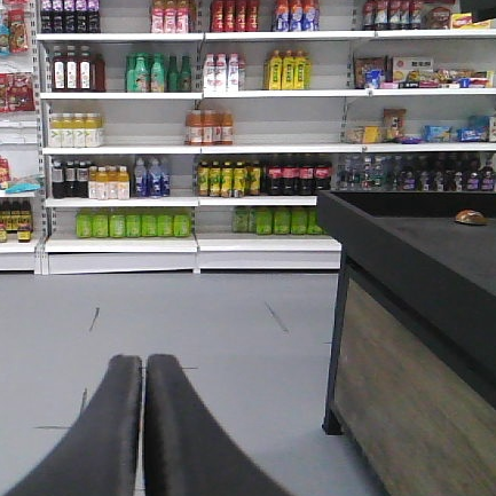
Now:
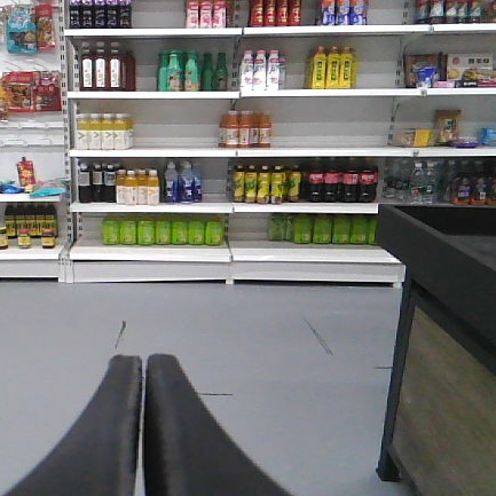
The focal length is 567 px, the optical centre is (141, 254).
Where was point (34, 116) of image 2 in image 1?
[9, 116]
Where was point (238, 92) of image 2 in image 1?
[201, 93]
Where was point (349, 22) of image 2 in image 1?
[302, 28]
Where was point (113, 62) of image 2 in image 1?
[84, 64]
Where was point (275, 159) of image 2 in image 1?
[237, 156]
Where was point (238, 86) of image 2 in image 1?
[202, 87]
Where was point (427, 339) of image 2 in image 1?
[359, 306]
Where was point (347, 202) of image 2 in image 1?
[304, 195]
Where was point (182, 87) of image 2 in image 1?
[149, 88]
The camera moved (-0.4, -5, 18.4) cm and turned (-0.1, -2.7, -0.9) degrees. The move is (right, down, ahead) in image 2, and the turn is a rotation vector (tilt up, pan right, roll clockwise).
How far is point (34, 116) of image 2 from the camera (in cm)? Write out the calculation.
Same point in image 1: (9, 116)
Lens distortion: small
Without the rotation = (9, 116) rotated by (0.1, 2.7, 0.9) degrees = (39, 114)
Parallax in x = 39 − 34 = 5 px, too small to triangulate
Depth ≈ 307.6 cm
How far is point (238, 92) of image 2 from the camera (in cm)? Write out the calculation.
Same point in image 1: (201, 93)
Lens distortion: small
Without the rotation = (201, 93) rotated by (0.1, 2.7, 0.9) degrees = (231, 92)
Parallax in x = 231 − 238 = -7 px, too small to triangulate
Depth ≈ 274.0 cm
